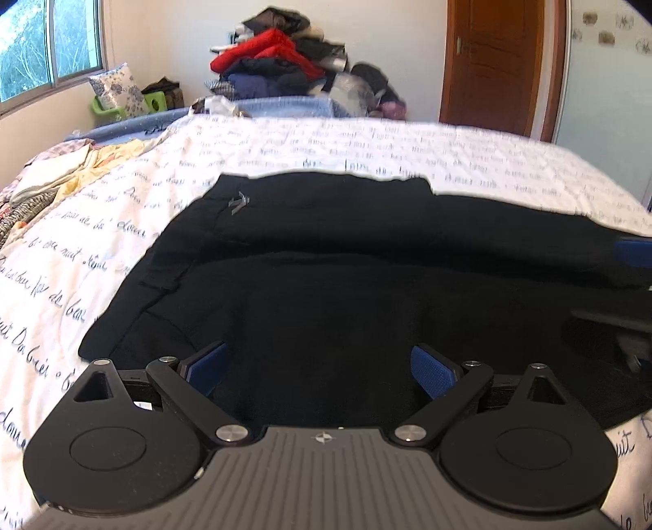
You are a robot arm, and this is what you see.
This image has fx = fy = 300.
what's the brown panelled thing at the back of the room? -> It's a wooden door.
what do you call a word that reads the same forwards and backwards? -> It's called a palindrome.
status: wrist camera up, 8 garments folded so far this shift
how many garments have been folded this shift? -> 8 garments
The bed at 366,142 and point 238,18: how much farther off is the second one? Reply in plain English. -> About 126.1 centimeters further away.
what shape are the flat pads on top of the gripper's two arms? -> Round, like discs
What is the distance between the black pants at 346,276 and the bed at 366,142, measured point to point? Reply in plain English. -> Just about 39.3 centimeters.
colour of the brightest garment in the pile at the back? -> Red
